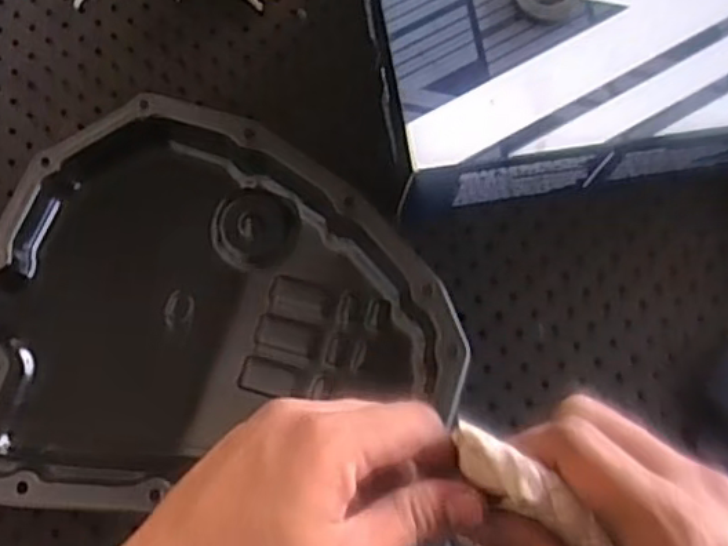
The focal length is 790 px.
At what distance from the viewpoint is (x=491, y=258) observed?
505mm

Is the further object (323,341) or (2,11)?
(2,11)

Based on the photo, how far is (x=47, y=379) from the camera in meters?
0.463

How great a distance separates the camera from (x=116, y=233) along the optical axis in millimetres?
491

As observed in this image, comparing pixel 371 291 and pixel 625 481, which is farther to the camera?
pixel 371 291

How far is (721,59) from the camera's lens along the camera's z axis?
1.479ft

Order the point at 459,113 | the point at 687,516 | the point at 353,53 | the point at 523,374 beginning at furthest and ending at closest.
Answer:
the point at 353,53, the point at 523,374, the point at 459,113, the point at 687,516

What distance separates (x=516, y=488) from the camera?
28.9cm

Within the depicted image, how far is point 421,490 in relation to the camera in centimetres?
29.9

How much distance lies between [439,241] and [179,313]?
0.169m

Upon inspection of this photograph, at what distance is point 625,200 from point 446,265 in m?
0.122

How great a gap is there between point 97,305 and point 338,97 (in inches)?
8.14

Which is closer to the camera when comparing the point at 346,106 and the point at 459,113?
the point at 459,113

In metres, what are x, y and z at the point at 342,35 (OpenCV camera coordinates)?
(-0.015, -0.161, 0.537)

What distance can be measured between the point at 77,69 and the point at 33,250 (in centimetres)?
13.0

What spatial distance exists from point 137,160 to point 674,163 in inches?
13.01

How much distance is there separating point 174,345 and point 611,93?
0.291 m

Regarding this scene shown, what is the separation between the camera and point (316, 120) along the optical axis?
0.523 metres

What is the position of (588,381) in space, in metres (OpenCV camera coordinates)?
(0.133, 0.064, 0.483)

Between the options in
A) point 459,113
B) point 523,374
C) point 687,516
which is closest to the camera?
point 687,516

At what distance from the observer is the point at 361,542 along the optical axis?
0.279 metres

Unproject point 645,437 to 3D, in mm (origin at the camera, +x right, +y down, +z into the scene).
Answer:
(103, 60, 299)

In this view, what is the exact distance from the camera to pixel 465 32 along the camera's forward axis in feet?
1.483
